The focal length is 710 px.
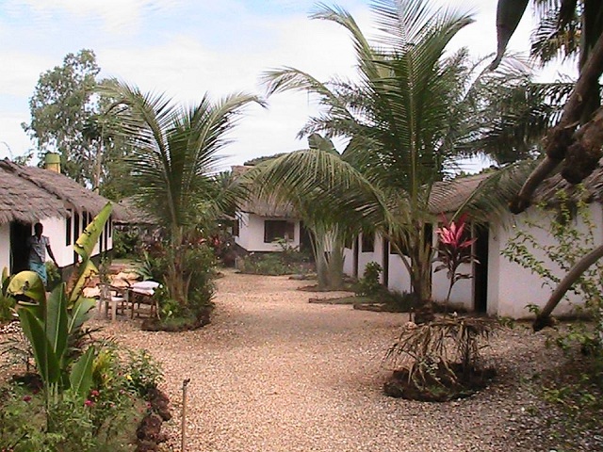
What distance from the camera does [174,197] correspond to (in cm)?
1296

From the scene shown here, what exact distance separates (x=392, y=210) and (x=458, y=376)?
14.2 feet

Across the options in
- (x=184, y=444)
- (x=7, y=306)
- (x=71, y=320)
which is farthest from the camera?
(x=7, y=306)

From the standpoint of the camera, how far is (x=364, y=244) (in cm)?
2245

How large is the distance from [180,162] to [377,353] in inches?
200

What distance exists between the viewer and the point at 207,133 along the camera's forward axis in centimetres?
1292

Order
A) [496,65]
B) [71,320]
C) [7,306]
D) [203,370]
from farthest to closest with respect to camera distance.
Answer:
[7,306], [203,370], [71,320], [496,65]

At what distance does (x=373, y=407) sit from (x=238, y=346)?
4152 mm

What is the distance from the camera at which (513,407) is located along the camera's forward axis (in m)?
6.96

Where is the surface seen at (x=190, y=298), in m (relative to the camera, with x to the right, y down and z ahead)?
(-2.12, 1.40, 13.67)

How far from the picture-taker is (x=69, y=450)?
14.9 feet

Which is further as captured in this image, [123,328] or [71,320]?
[123,328]

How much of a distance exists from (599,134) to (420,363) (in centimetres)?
527

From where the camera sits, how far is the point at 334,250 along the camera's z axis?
826 inches

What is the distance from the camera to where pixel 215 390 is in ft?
26.5

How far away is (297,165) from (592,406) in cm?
655

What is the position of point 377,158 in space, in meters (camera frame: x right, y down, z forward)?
(1.23, -1.09, 11.62)

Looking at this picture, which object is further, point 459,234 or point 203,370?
point 459,234

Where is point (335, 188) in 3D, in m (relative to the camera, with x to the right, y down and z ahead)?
(0.56, -0.60, 11.55)

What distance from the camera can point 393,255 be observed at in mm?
18453

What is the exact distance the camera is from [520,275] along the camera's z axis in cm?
1298

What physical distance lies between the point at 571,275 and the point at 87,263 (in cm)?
480

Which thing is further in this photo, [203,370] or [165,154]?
[165,154]
